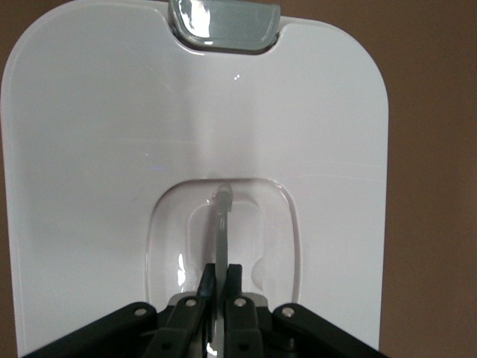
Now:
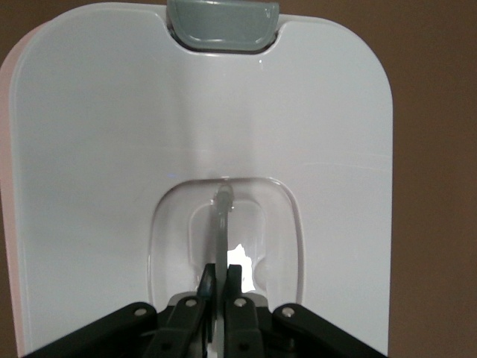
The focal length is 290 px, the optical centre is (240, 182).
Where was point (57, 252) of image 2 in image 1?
[55, 241]
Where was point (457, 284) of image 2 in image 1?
[429, 281]
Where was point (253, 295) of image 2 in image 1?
moved
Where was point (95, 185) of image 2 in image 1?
[89, 183]
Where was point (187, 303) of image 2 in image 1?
on the gripper
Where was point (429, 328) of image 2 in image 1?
[401, 321]
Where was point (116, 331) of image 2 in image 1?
on the gripper
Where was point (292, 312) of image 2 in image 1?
on the gripper
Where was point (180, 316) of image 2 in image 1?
on the gripper
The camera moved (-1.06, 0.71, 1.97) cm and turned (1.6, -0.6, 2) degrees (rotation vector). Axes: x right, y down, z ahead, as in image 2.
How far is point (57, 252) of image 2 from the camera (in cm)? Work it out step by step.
Same point in image 1: (55, 241)
Lens distortion: small
Without the rotation = (55, 241) rotated by (-1.6, 0.6, -2) degrees = (60, 255)
Disparity in x = 60 − 57 = 3 px, too small to triangulate
Depth by eye ≈ 15.8 cm
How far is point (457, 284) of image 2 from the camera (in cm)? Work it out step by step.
Same point in image 1: (429, 281)
Lens distortion: small
Without the rotation = (429, 281) rotated by (-1.6, 0.6, -2) degrees = (439, 284)
Disparity in x = 439 − 457 = -18 px
Pixels from centre = 439 − 240 = 199 px
Depth = (focal length × move right − pixels from centre × move ahead) / disparity = (290 × (-1.06) − 199 × 1.97) / (-18) = (-307.4 − 392.03) / (-18) = -699.43 / (-18) = 38.9 cm
